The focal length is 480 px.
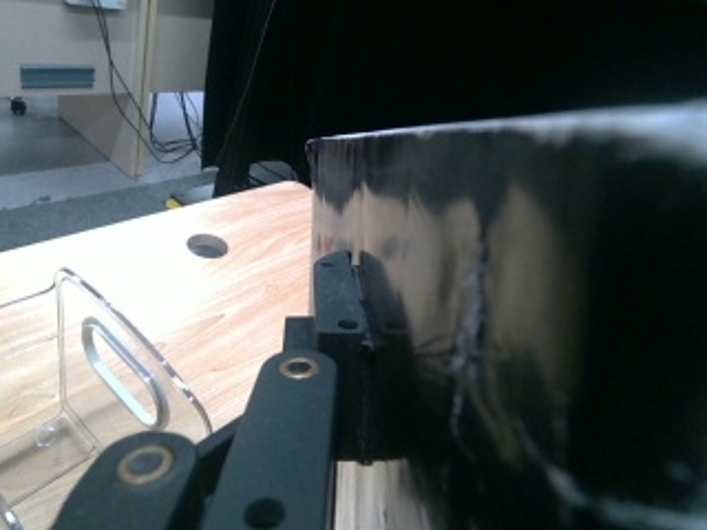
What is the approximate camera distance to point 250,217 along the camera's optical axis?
648mm

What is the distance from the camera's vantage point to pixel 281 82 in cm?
165.5

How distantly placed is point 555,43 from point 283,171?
115.0 centimetres

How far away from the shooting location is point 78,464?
317 millimetres

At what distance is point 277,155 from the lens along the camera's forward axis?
186.5cm

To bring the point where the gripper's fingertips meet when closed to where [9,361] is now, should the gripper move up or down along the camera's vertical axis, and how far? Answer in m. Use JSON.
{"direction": "down", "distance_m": 0.053}

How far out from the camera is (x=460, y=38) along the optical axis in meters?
1.35

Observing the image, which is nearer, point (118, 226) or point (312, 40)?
point (118, 226)

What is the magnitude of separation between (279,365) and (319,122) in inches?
68.82

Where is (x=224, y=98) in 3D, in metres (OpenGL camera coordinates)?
(-0.433, 0.558, -1.569)

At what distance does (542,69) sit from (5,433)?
1346 millimetres

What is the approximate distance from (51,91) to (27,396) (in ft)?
4.54

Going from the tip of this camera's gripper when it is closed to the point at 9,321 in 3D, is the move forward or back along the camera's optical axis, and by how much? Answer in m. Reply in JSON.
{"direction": "forward", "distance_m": 0.152}

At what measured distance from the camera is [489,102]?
1.37m

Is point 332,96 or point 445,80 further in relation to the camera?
point 332,96

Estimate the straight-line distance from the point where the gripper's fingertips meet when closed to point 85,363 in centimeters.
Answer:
24.3

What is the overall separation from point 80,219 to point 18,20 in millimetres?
575

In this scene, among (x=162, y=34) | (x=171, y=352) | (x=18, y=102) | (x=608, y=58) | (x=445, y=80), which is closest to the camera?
(x=171, y=352)

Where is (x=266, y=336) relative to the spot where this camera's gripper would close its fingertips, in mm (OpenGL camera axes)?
(-88, -64, -362)

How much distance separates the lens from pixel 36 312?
0.28 meters

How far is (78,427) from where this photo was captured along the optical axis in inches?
13.05

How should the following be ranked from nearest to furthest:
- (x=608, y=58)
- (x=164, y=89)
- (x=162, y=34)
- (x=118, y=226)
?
(x=118, y=226) → (x=608, y=58) → (x=162, y=34) → (x=164, y=89)

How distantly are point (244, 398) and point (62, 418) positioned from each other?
0.14 metres

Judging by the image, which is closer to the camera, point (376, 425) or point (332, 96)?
point (376, 425)

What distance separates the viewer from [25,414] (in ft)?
1.08

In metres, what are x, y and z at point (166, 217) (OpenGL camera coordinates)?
(-0.235, 0.060, -0.585)

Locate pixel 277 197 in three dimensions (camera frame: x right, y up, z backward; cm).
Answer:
(-11.6, 10.2, -71.7)
